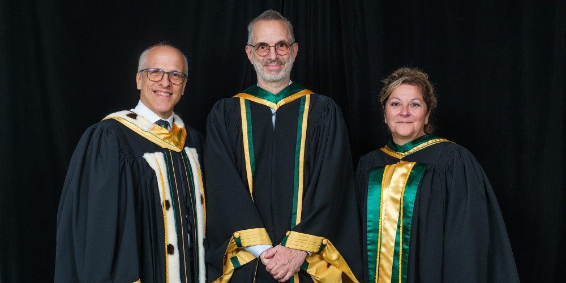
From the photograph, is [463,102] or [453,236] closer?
[453,236]

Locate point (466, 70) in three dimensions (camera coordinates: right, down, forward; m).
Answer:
(1.32, -0.51, 3.33)

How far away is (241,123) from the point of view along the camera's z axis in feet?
7.88

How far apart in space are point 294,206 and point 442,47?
5.97 feet

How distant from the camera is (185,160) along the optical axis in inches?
94.3

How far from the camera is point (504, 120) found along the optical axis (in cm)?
332

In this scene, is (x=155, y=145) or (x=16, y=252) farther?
(x=16, y=252)

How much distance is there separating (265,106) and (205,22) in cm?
127

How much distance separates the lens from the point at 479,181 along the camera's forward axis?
2.34 meters

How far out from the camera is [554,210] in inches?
129

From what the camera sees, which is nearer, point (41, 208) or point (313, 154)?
point (313, 154)

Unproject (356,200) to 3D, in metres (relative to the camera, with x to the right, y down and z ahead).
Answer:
(0.40, 0.31, 2.48)

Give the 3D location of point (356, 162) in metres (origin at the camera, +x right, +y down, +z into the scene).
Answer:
(0.56, 0.16, 3.49)

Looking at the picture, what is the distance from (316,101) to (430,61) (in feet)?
4.36

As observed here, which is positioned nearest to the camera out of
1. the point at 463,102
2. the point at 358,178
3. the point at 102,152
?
the point at 102,152

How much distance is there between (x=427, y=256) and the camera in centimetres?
233

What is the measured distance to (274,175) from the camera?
2.34 m

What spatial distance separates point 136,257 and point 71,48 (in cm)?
181

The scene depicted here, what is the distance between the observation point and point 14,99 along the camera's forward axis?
3.02m

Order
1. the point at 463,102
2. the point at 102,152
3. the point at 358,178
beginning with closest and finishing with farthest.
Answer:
the point at 102,152 < the point at 358,178 < the point at 463,102

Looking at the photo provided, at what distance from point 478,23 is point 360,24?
835 millimetres

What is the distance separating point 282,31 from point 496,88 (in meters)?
1.76

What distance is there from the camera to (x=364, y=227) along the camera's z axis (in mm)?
2492
